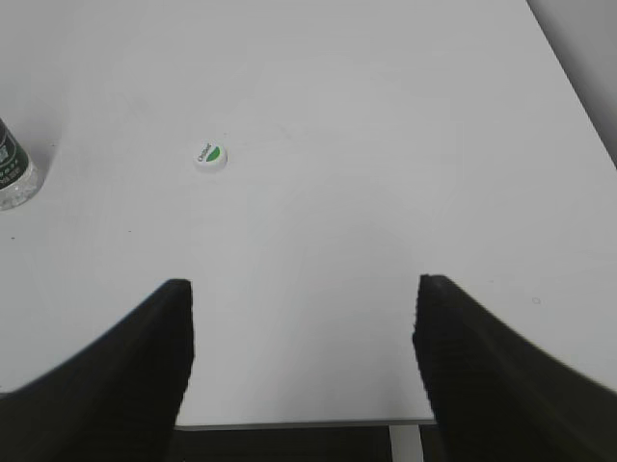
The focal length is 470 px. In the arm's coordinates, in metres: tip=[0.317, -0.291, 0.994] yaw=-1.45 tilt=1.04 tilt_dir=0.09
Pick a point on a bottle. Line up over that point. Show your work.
Bottle: at (13, 174)
Spot straight below the gripper: (285, 456)
Gap right in the image ~ -0.237 m
Gap up in the image ~ 0.221 m
Image right, in the arm's axes = (cos(yaw), sin(yaw)) = (cos(-1.45), sin(-1.45)) = (0.121, -0.993)
Image up, in the arm's axes = (-sin(yaw), cos(yaw)) = (0.993, 0.121)
Move = gap right * image right + gap up * image up = -0.237 * (0.121, -0.993) + 0.221 * (0.993, 0.121) = (0.191, 0.262) m
New position = tip + move = (0.317, -0.291) + (0.191, 0.262) = (0.508, -0.029) m
Distance to move = sqrt(0.191**2 + 0.262**2) = 0.324 m
Lined up before the move (within 0.02 m)? 0.324 >= 0.02, so no
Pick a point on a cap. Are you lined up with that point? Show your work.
Cap: at (211, 155)
Spot straight below the gripper: (285, 456)
Gap right in the image ~ -0.074 m
Gap up in the image ~ 0.263 m
Image right, in the arm's axes = (cos(yaw), sin(yaw)) = (cos(-1.45), sin(-1.45)) = (0.121, -0.993)
Image up, in the arm's axes = (-sin(yaw), cos(yaw)) = (0.993, 0.121)
Move = gap right * image right + gap up * image up = -0.074 * (0.121, -0.993) + 0.263 * (0.993, 0.121) = (0.252, 0.105) m
New position = tip + move = (0.317, -0.291) + (0.252, 0.105) = (0.569, -0.186) m
Distance to move = sqrt(0.252**2 + 0.105**2) = 0.273 m
Lined up (within 0.02 m)? 0.273 >= 0.02, so no
